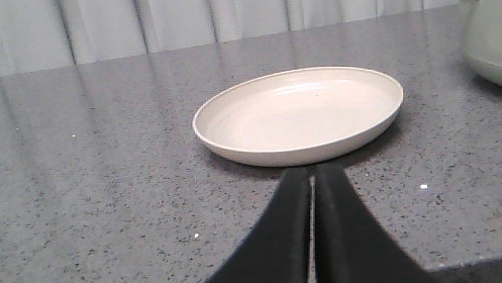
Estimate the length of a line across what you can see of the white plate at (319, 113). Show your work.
Real size ≈ 18.8 cm
Endpoints: (196, 134), (402, 99)
Apparent size = √((402 - 196)² + (134 - 99)²) = 209 px
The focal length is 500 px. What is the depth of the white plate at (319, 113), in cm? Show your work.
Distance from the camera = focal length × real size / apparent size = 500 × 18.8 / 209 = 45.0 cm
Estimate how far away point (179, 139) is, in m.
0.503
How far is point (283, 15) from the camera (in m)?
0.894
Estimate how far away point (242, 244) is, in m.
0.084
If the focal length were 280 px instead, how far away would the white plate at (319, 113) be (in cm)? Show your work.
Distance from the camera = focal length × real size / apparent size = 280 × 18.8 / 209 = 25.2 cm
